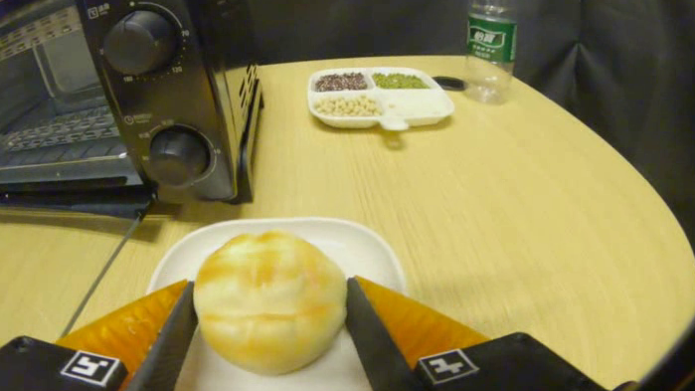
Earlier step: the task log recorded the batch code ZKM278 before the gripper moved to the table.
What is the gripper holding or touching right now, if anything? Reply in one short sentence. The gripper has its two fingers on either side of a round, golden bun.
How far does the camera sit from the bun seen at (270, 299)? 12 centimetres
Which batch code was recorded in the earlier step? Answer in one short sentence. The recorded batch code was ZKM278.
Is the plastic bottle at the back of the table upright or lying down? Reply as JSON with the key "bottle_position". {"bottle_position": "upright"}
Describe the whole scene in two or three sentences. A gripper with orange and black fingers is at a round bun over a white plate on a light wooden table. A black toaster oven stands on the left, and a white divided dish with what look like beans or grains sits farther back. A clear plastic bottle with a green label stands near the far edge, in front of a dark backdrop.
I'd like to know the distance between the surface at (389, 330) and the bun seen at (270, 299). 5 centimetres
